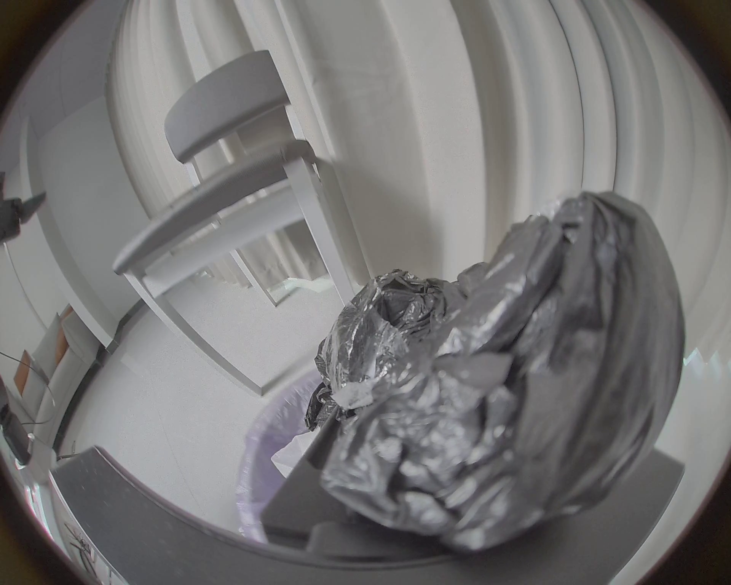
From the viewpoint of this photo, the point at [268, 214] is 0.22m away.
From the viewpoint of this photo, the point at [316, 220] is 0.24m away.
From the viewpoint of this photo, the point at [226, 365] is 0.38m away.
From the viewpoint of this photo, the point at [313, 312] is 0.65m away.
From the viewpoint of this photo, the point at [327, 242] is 0.26m away.
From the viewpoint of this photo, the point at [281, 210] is 0.22m away.
